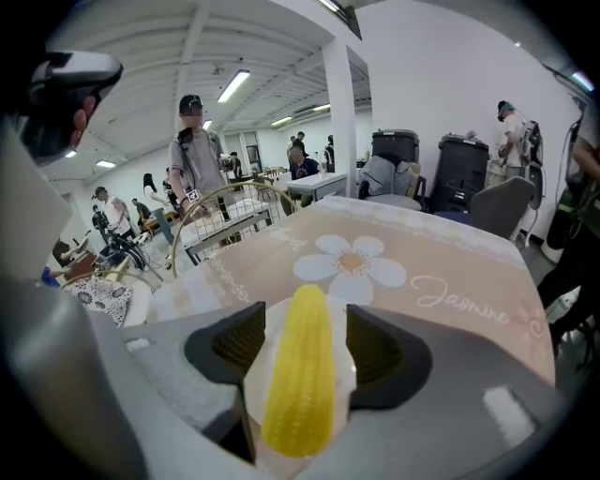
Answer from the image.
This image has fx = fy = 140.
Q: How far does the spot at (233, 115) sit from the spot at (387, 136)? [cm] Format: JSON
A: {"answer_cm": 441.4}
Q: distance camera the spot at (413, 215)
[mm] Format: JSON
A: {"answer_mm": 324}
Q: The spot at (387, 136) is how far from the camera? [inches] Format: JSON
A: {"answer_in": 50.3}
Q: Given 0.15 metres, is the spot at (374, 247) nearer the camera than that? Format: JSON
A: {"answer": false}
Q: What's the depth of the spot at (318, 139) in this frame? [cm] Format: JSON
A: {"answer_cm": 478.3}
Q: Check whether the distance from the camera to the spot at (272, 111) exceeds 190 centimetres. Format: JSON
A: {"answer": true}
